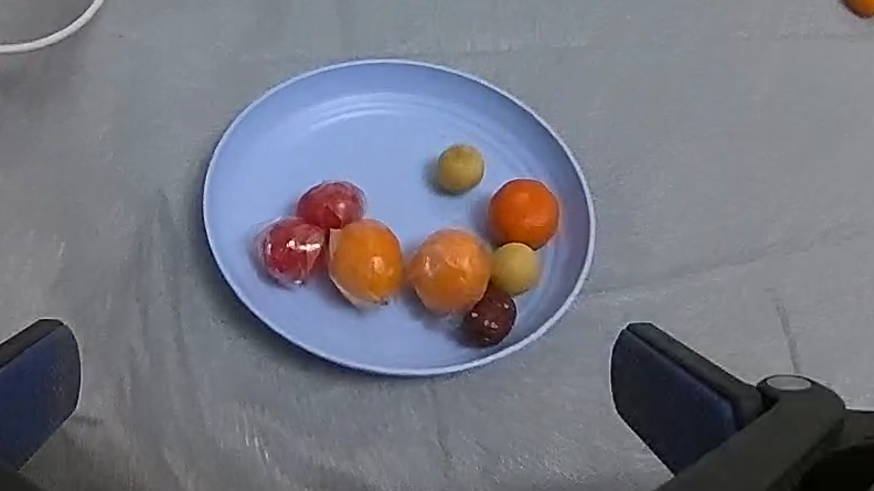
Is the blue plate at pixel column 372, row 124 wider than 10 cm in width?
yes

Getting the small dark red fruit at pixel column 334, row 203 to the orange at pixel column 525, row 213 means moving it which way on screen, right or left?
right

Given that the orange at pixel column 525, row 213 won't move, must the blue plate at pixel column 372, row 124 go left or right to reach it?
right

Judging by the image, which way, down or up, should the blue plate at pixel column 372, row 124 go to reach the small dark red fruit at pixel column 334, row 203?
down

